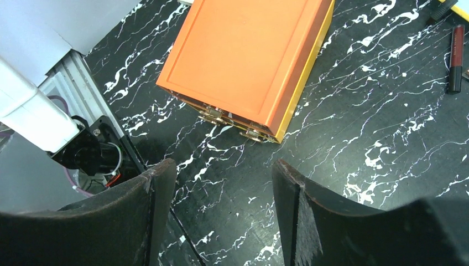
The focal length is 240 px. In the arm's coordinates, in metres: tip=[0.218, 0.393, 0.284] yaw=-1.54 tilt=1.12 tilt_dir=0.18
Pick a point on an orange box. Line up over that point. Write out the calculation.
Orange box: pixel (241, 57)
Where the gripper would land: (277, 180)
Error right in the image: about -0.016 m
Error up in the image: about 0.141 m
Image right, in the arm's axes = (cos(yaw), sin(yaw)) = (cos(-1.54), sin(-1.54)) = (0.031, -1.000)
Image up, in the arm's axes = (-sin(yaw), cos(yaw)) = (1.000, 0.031)
Move = error right * image right + error up * image up = -0.016 * (0.031, -1.000) + 0.141 * (1.000, 0.031) = (0.141, 0.020) m
Goal = tip + move = (0.218, 0.393) + (0.141, 0.020) = (0.359, 0.413) m
Distance to move = sqrt(0.141^2 + 0.020^2) = 0.142 m
Lined up to begin with (within 0.02 m)? 0.142 >= 0.02, so no
